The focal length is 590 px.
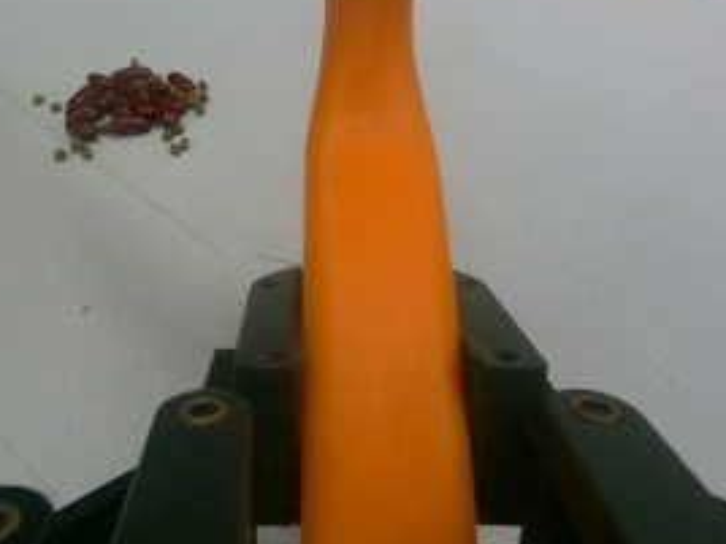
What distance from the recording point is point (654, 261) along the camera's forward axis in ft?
0.744

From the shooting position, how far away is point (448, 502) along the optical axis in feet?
0.243

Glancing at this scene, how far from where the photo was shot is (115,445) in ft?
0.551

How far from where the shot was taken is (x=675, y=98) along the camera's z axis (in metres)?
0.283

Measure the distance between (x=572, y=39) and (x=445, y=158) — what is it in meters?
0.112

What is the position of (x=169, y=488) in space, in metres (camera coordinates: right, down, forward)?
(-0.019, 0.021, 0.056)

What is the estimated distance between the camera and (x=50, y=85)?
256 mm

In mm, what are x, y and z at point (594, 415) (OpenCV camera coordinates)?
(27, 17, 73)

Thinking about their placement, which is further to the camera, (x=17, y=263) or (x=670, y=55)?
(x=670, y=55)

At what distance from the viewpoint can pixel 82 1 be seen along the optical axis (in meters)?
0.294

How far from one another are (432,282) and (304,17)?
248mm

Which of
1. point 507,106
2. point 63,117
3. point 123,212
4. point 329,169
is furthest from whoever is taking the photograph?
point 507,106

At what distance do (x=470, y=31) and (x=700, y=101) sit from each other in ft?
0.362

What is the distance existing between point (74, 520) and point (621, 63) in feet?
1.011

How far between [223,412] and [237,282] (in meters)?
0.138

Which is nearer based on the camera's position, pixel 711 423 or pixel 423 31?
pixel 711 423

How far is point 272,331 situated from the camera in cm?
8.5

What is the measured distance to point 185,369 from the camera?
0.184m

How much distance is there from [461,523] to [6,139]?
9.64 inches

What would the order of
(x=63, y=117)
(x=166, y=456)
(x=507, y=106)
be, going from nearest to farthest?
1. (x=166, y=456)
2. (x=63, y=117)
3. (x=507, y=106)

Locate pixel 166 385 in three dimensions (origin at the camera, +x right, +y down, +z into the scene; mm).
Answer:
(-62, 36, 180)

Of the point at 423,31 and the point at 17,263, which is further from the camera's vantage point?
the point at 423,31

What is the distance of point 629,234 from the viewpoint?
0.767 feet
